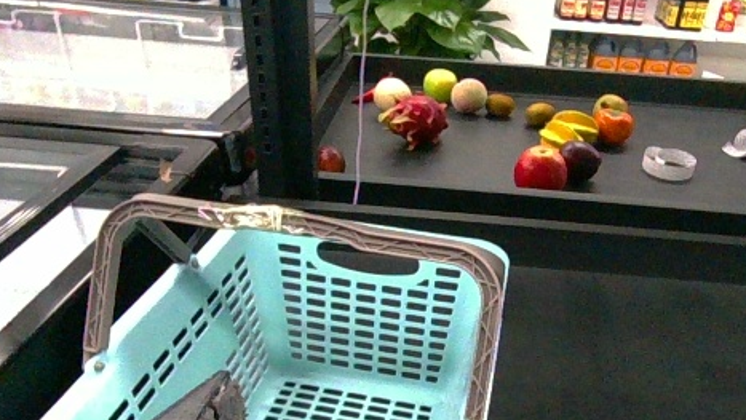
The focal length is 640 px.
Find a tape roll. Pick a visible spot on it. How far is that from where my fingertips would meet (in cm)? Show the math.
Where the fingertips would meet: at (499, 389), depth ≈ 10.2 cm
Tape roll: at (670, 165), depth ≈ 131.0 cm
Ahead = object depth − fingertip depth = 131.0 − 10.2 = 120.8 cm
Right of the fingertips ≈ 45.1 cm
Down from the fingertips ≈ -20.4 cm
Total distance = √(ahead² + right² + down²) = √(120.8² + 45.1² + (-20.4)²) = 130.5 cm
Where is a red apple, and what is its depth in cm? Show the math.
Location: (539, 170)
Edge pixels: (515, 167), (566, 167)
Span in the image = 566 − 515 = 51 px
Physical span ≈ 9.3 cm
Distance = focal length × physical span ÷ span in the image = 640 × 9.3 ÷ 51 = 116.7 cm
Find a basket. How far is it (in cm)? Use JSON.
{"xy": [361, 369], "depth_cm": 73.5}
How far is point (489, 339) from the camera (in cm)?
41.6
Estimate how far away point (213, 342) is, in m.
0.571
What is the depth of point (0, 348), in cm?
52.6
